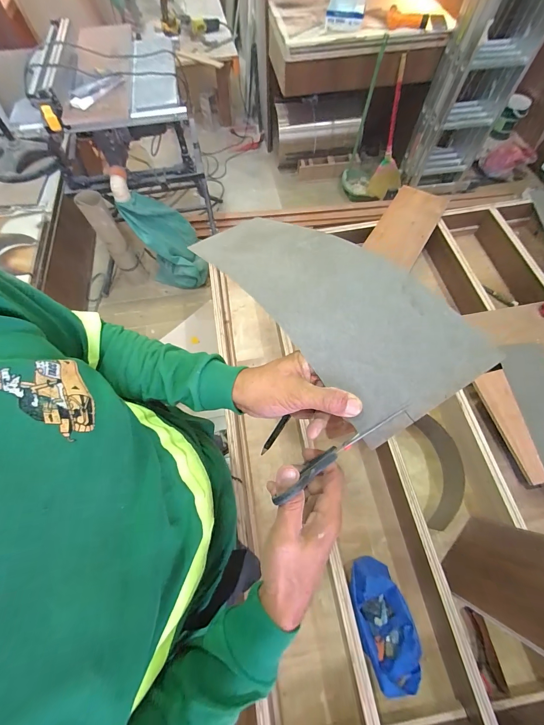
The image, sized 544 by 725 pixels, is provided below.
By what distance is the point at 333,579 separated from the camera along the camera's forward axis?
899 mm

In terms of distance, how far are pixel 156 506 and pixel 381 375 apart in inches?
10.35

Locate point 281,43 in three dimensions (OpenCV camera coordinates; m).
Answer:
(0.048, -1.570, 1.449)

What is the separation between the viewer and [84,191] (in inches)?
52.71

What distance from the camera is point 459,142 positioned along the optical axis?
1683 mm

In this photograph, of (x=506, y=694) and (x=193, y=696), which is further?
(x=506, y=694)

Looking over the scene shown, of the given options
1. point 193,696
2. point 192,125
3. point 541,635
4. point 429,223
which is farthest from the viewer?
point 192,125

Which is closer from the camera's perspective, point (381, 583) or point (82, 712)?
point (82, 712)

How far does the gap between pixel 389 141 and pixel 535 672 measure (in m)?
2.42

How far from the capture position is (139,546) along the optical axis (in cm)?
24.5

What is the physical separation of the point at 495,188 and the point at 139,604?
8.102ft

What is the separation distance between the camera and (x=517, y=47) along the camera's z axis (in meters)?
1.25

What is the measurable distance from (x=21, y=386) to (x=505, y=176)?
260.5 centimetres

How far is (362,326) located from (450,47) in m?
1.83

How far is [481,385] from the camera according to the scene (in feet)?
3.46

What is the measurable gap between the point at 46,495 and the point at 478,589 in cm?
108.7

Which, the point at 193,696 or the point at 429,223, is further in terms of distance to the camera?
the point at 429,223

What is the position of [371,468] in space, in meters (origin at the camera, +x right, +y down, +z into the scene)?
(0.371, 0.394, 1.094)

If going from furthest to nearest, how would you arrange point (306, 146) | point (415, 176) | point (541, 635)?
point (306, 146), point (415, 176), point (541, 635)

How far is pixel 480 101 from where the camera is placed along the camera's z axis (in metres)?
1.49

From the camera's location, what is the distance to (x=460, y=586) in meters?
0.86

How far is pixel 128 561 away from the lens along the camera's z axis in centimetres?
23.0

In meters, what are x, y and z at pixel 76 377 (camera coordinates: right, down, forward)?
(-0.166, 0.012, 0.250)
